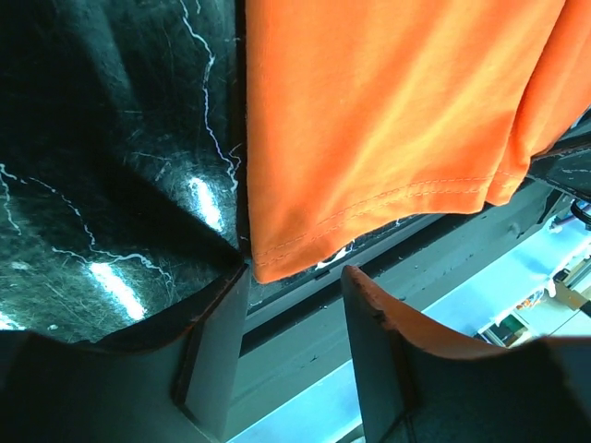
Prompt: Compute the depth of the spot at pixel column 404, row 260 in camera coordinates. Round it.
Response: The spot at pixel column 404, row 260 sits about 0.24 m away.

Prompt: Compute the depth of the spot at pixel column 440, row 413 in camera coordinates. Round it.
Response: The spot at pixel column 440, row 413 sits about 0.05 m away.

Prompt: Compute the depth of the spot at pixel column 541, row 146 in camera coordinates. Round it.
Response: The spot at pixel column 541, row 146 sits about 0.22 m away.

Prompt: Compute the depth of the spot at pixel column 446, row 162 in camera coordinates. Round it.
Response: The spot at pixel column 446, row 162 sits about 0.16 m away.

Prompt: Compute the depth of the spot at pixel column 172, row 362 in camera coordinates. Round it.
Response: The spot at pixel column 172, row 362 sits about 0.06 m away.

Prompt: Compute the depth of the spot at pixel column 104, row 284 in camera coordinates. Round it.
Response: The spot at pixel column 104, row 284 sits about 0.12 m away.

